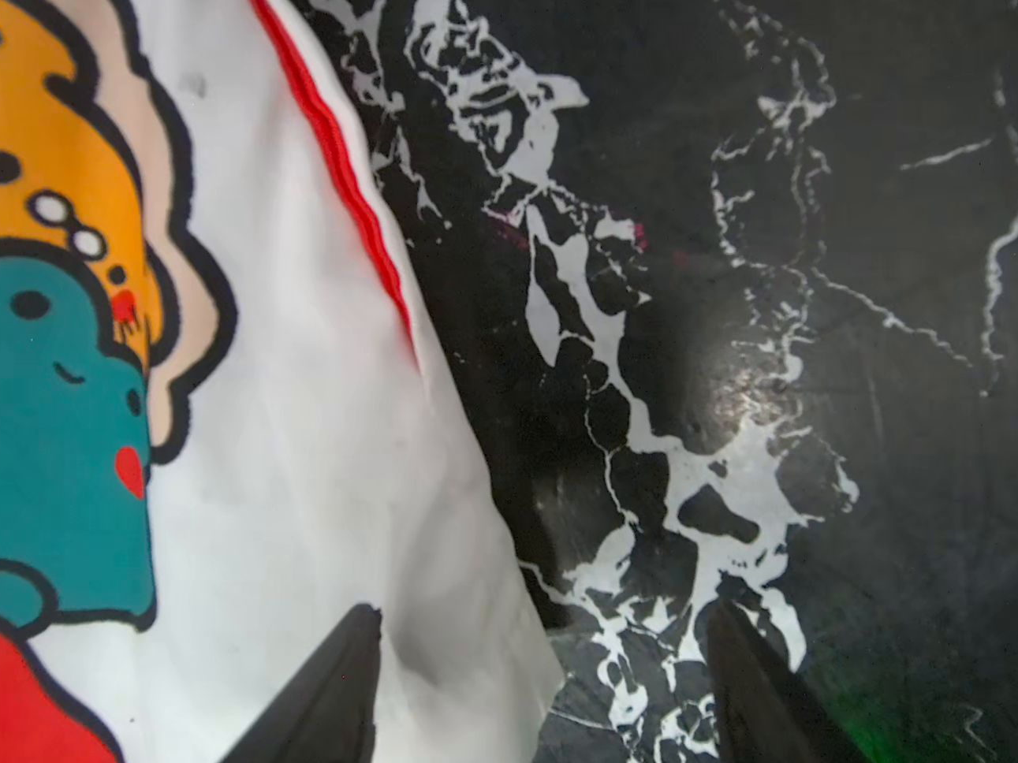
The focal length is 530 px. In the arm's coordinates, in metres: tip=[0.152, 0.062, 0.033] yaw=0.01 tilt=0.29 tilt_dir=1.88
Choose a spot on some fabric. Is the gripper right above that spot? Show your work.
Fabric: at (145, 451)
Where the gripper would land: (559, 548)
Gap right in the picture ≈ -0.073 m
Gap up in the picture ≈ 0.029 m
Picture right, in the arm's axes = (cos(yaw), sin(yaw)) = (cos(0.01), sin(0.01)) = (1.000, 0.010)
Picture up, in the arm's axes = (-sin(yaw), cos(yaw)) = (-0.010, 1.000)
Move = gap right · picture right + gap up · picture up = -0.073 · (1.000, 0.010) + 0.029 · (-0.010, 1.000) = (-0.073, 0.028) m
Target = tip + move = (0.152, 0.062) + (-0.073, 0.028) = (0.079, 0.090) m
Distance to move = √((-0.073)² + 0.028²) = 0.078 m
Lined up (within 0.02 m)? 0.078 ≥ 0.02, so no
